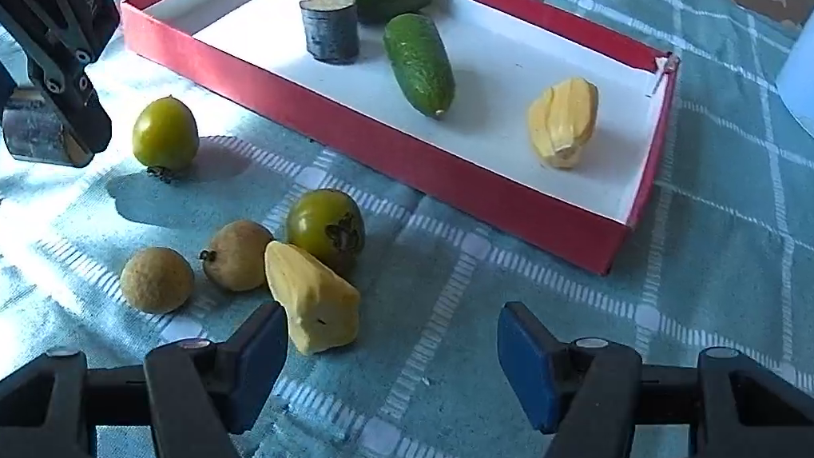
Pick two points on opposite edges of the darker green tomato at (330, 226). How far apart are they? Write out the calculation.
Real size ~ 3.4 cm
Endpoints: (294, 203), (363, 247)
Size in the image = sqrt((363 - 294)**2 + (247 - 203)**2) = 82 px
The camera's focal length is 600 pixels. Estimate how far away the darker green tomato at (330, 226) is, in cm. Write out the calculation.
Depth = focal length * real size / size in the image = 600 * 3.4 / 82 = 24.9 cm
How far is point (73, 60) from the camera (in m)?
0.18
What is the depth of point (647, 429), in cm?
21.4
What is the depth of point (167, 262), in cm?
22.3
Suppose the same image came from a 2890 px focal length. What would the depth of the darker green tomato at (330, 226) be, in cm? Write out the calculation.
Depth = focal length * real size / size in the image = 2890 * 3.4 / 82 = 119.8 cm
